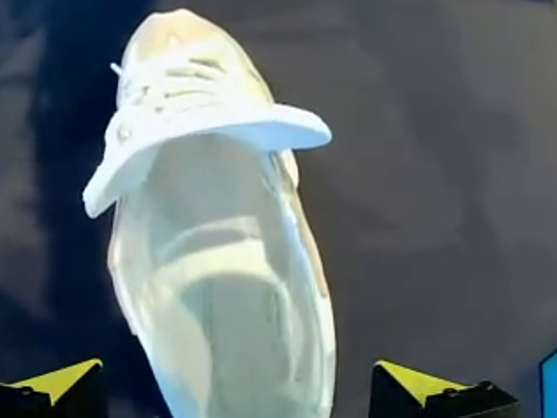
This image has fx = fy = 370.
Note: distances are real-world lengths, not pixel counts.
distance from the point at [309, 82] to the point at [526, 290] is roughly 26 cm
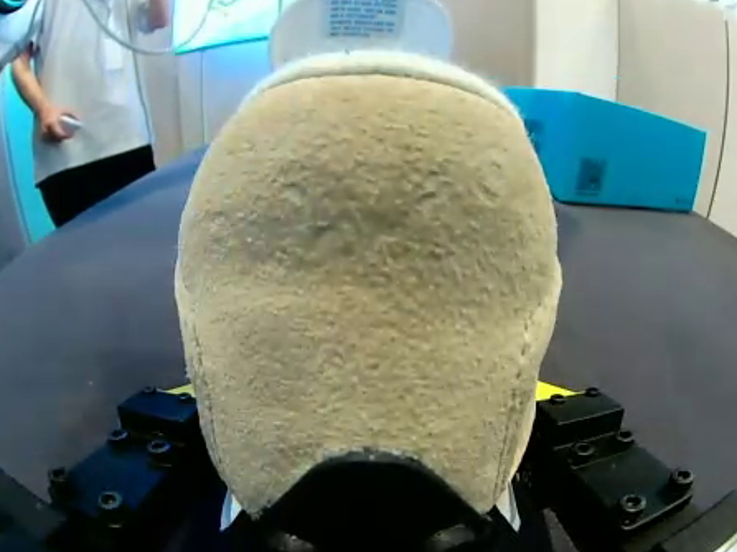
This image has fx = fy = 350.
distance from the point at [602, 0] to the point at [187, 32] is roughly 244 cm
